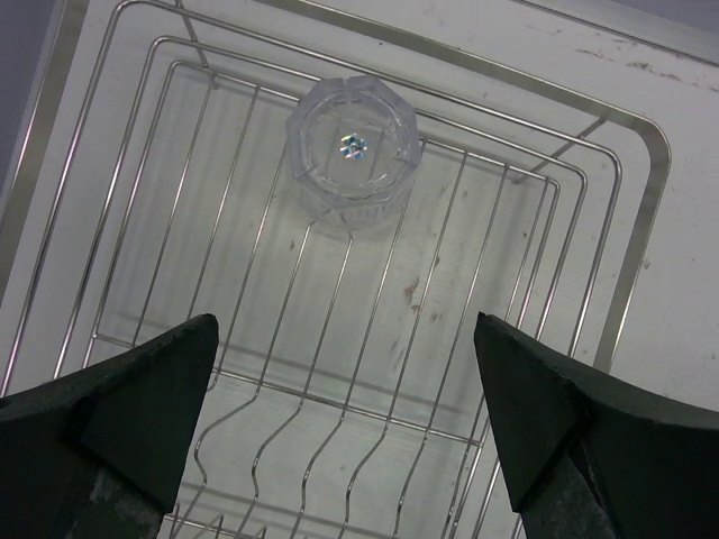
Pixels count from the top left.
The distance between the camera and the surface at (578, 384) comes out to 86 mm.
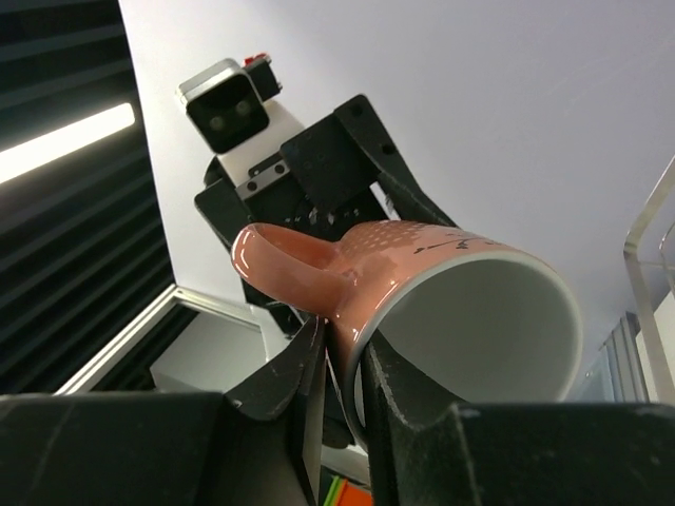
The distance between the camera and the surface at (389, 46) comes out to 544 mm.
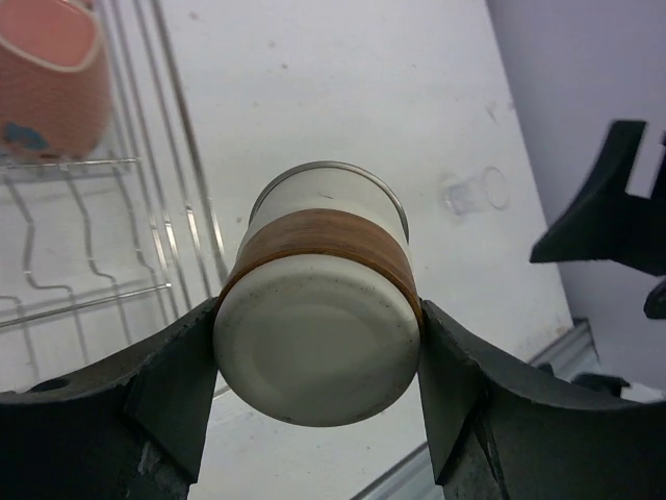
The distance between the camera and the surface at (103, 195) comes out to 341 mm.
